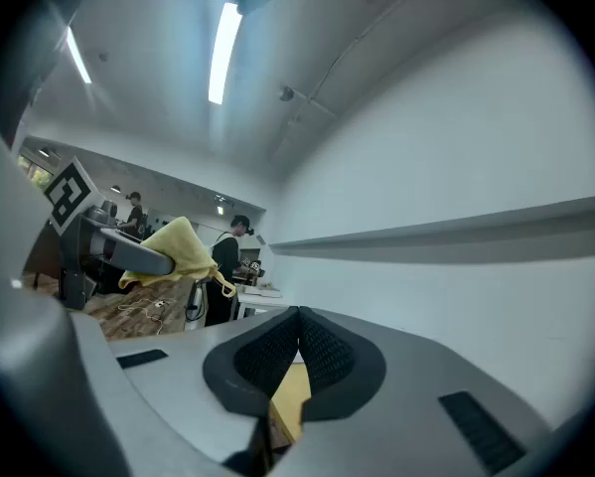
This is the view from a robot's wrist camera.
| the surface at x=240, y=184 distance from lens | 2.63 m |
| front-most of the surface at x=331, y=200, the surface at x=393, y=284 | the surface at x=393, y=284 |
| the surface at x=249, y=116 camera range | 1.81 m |
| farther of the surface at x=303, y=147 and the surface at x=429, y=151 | the surface at x=303, y=147 |
